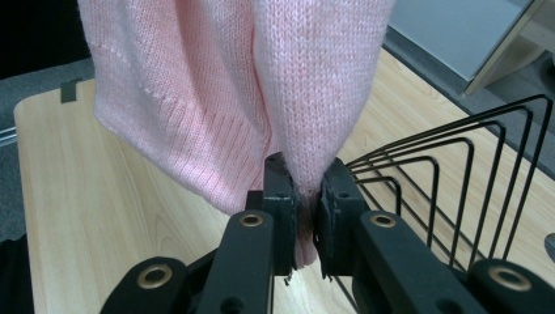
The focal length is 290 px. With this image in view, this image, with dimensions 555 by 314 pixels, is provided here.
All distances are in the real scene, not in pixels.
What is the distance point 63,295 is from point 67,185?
0.13 metres

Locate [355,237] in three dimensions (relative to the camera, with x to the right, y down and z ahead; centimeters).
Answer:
(2.1, 2.1, 7.6)

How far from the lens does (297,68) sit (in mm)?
73

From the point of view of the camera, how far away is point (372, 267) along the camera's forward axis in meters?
0.06

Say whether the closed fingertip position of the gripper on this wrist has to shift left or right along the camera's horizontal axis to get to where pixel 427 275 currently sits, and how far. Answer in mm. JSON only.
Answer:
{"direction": "right", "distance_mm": 19}

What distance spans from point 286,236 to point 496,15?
1459 mm

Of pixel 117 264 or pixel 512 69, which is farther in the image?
pixel 512 69

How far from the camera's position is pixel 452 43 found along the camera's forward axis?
129.8 cm

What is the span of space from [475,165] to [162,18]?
42.7 centimetres

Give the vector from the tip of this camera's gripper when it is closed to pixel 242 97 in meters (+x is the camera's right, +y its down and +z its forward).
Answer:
(-0.022, -0.030, 0.002)

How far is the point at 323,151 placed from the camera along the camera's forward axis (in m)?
0.09

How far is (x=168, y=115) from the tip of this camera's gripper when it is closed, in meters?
0.07

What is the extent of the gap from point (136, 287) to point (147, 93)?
92 millimetres

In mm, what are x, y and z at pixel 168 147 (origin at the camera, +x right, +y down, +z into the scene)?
(-55, -5, 144)

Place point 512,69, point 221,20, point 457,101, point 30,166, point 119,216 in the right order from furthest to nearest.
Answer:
point 512,69 → point 457,101 → point 30,166 → point 119,216 → point 221,20

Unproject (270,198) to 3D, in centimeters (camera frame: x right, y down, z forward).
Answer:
(-0.2, 1.1, 7.9)

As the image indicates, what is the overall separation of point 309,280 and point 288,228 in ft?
0.79

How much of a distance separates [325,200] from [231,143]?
6.7cm

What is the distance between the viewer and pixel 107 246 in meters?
0.30

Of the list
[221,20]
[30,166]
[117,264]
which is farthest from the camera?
[30,166]

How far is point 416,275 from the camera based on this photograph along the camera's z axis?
5.3cm

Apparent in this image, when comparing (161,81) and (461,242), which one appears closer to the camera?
(161,81)

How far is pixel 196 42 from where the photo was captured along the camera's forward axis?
118 millimetres

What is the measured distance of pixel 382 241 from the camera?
0.204ft

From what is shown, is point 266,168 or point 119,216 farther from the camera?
point 119,216

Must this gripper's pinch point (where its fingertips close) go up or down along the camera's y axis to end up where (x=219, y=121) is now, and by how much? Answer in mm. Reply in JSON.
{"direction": "up", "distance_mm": 24}

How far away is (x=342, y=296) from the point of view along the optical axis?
28.5 centimetres
